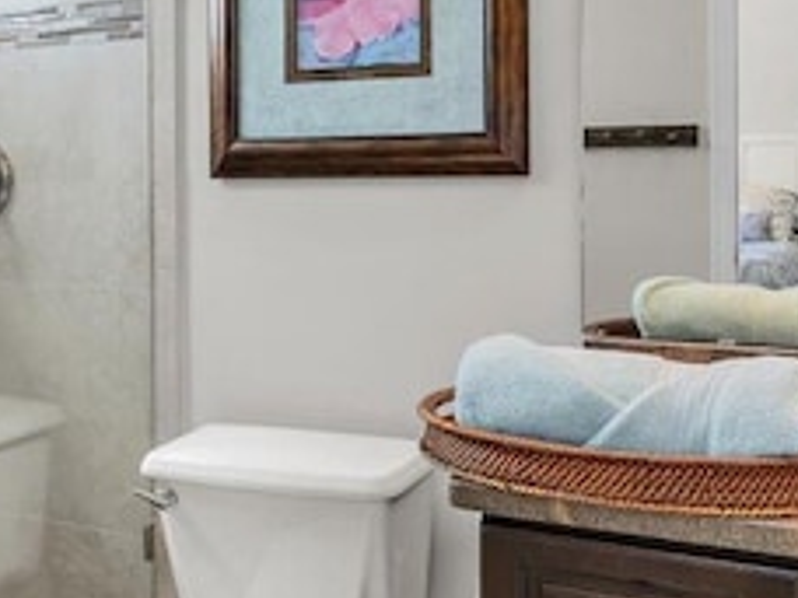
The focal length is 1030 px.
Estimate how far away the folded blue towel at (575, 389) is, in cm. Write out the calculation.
Edge pixels: (462, 352), (659, 382)
Actual size ≈ 23.1 cm
Apparent size = √((659 − 462)² + (382 − 352)²) = 199 px
Distance from the camera = focal length × actual size ÷ apparent size = 1030 × 23.1 ÷ 199 = 119.6 cm
